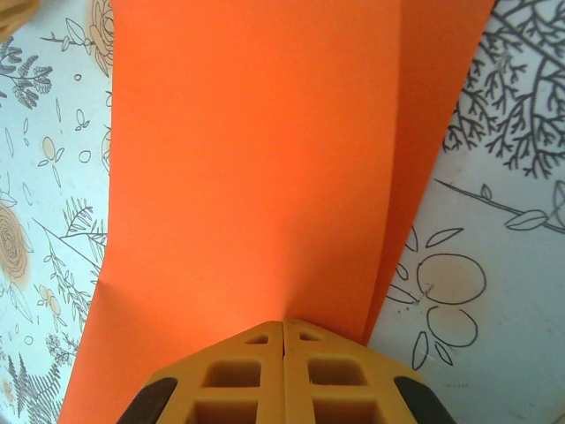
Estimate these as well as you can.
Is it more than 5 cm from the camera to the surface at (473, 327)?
Yes.

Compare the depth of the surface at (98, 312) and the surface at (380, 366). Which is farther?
surface at (98, 312)

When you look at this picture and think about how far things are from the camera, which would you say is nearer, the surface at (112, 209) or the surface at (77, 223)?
surface at (112, 209)

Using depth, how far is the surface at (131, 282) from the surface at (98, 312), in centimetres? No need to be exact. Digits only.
3

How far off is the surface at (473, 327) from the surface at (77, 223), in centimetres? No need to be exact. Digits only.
14

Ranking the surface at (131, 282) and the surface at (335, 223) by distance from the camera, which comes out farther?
surface at (131, 282)

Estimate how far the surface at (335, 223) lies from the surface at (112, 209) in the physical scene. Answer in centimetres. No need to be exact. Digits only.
8

